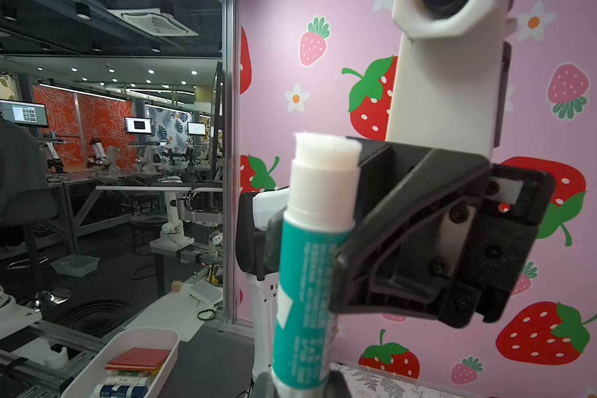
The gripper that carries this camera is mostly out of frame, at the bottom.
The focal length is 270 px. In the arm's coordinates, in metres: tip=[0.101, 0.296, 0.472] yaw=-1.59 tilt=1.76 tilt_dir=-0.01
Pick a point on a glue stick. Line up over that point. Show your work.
Glue stick: pixel (313, 271)
Going straight down, the gripper lands: below the picture
Offset right in the picture ≈ 0.000 m
Offset up in the picture ≈ -0.009 m, after correcting for the viewing angle (in raw pixels, the point is above the landing spot)
Picture right, in the arm's axes = (cos(yaw), sin(yaw)) = (cos(-1.59), sin(-1.59)) = (-0.019, -1.000)
Picture up, in the arm's axes = (-sin(yaw), cos(yaw)) = (1.000, -0.019)
Move = offset right * picture right + offset up * picture up = 0.000 * (-0.019, -1.000) + (-0.009) * (1.000, -0.019) = (-0.009, 0.000) m
Goal = tip + move = (0.101, 0.296) + (-0.009, 0.000) = (0.092, 0.296) m
Length of the move = sqrt((-0.009)^2 + 0.000^2) = 0.009 m
Lined up to begin with (within 0.02 m)? 0.009 < 0.02, so yes
